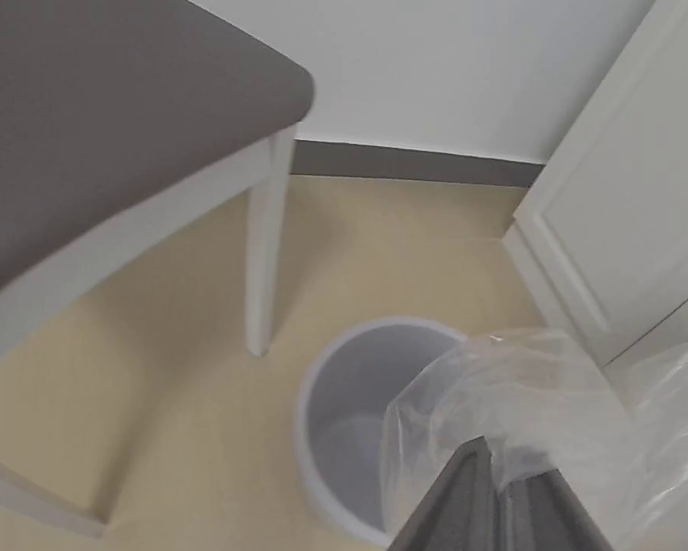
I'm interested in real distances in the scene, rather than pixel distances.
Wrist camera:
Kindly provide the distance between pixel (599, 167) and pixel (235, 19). 682 mm
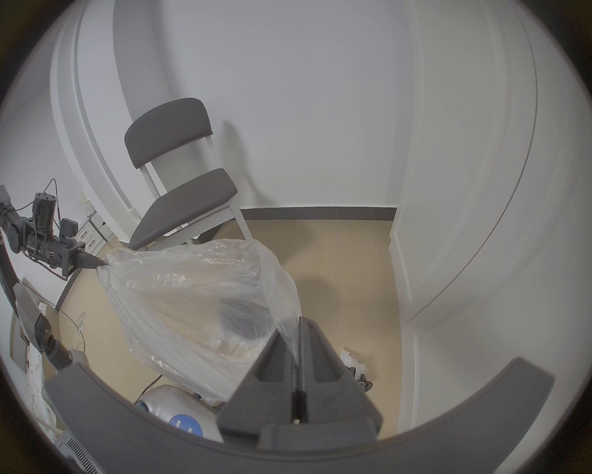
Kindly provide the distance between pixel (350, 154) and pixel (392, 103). 289 mm
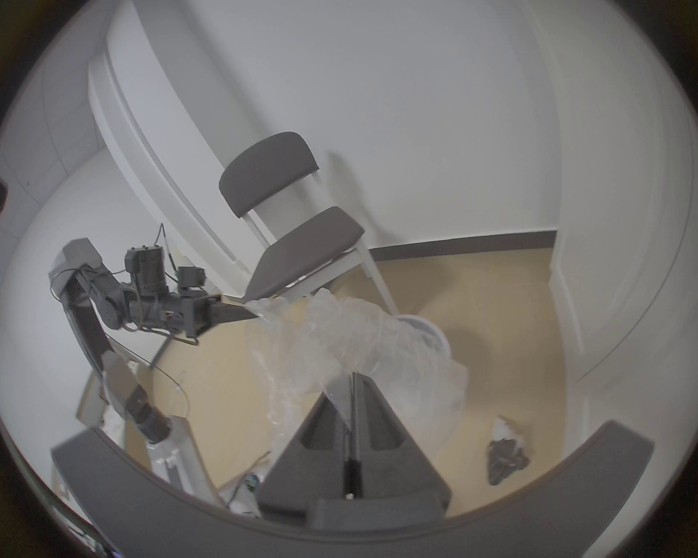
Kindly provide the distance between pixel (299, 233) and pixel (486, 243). 790 mm
